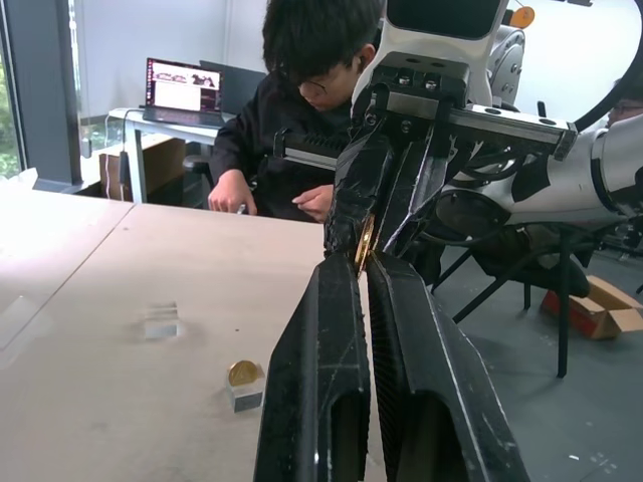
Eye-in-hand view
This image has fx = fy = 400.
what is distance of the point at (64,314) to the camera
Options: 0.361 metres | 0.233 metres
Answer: 0.361 metres
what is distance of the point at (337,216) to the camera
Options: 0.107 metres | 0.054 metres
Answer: 0.107 metres
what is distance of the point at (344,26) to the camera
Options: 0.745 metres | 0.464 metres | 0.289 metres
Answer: 0.745 metres
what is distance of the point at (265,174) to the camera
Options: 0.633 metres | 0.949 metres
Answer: 0.949 metres
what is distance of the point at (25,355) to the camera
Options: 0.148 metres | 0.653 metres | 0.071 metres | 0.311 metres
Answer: 0.311 metres
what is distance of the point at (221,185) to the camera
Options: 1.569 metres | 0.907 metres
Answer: 0.907 metres
